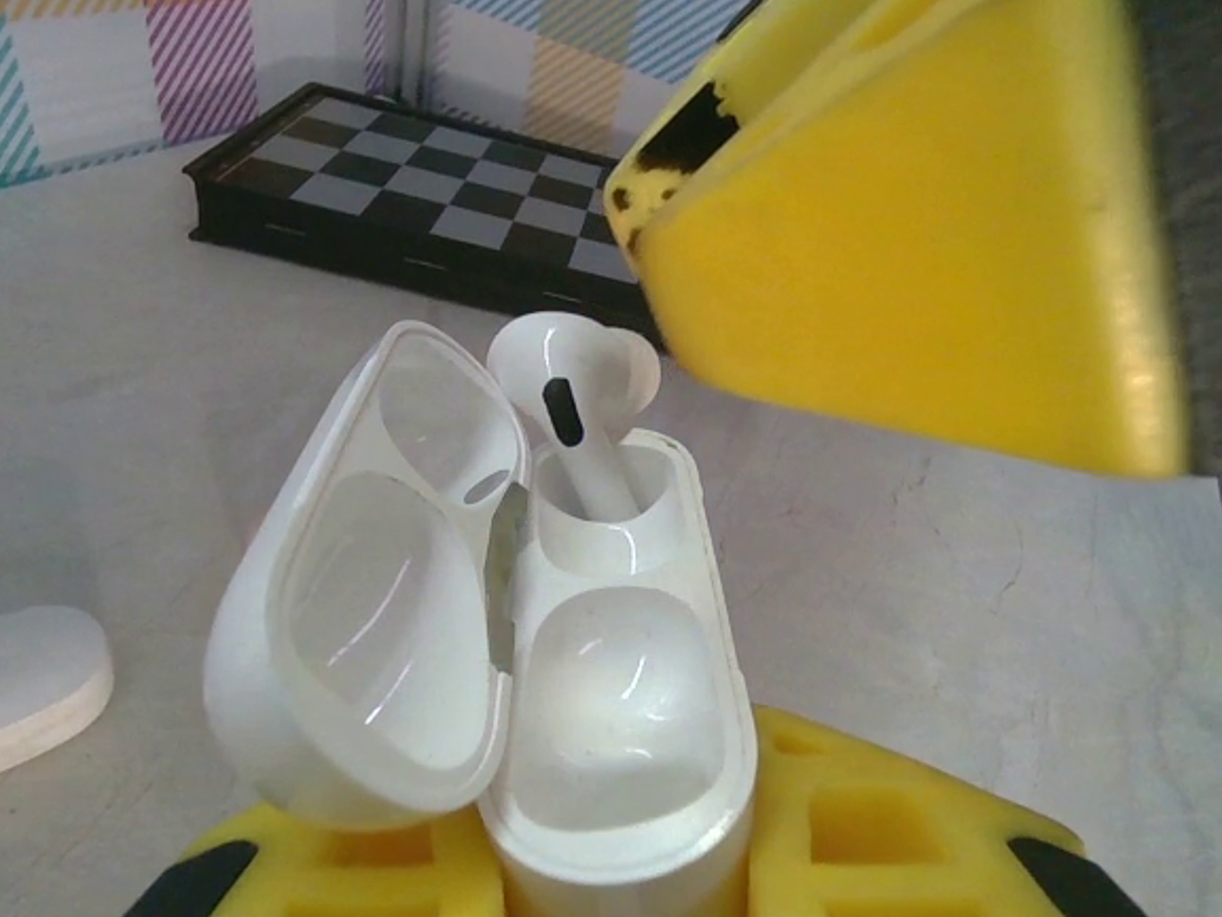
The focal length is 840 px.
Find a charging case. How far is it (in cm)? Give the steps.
Pixel: (439, 642)
Edges: (268, 518), (756, 764)
Size in the image = √((756 − 268)² + (764 − 518)²) = 546 px
Physical size ≈ 3.9 cm
Distance = focal length × physical size / size in the image = 840 × 3.9 / 546 = 6.0 cm
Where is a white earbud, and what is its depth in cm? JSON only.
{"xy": [577, 373], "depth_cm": 9.6}
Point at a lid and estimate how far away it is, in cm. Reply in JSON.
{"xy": [369, 585], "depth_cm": 6.1}
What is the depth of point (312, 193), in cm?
46.8
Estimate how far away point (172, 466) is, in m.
0.34
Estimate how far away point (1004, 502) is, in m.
0.46
